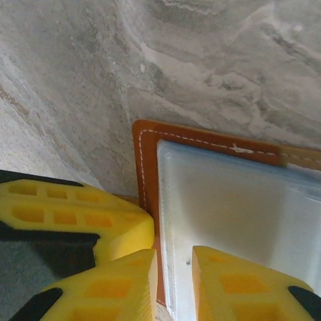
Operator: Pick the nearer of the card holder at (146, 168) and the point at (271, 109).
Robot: the point at (271, 109)
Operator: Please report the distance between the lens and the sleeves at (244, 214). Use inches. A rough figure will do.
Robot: 3 in
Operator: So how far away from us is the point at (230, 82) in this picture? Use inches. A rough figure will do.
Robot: 3 in
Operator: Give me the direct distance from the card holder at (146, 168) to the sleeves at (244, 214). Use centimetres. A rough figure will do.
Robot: 4 cm
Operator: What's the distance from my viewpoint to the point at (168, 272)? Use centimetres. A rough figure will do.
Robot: 12 cm
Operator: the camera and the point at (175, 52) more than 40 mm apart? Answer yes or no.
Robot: yes
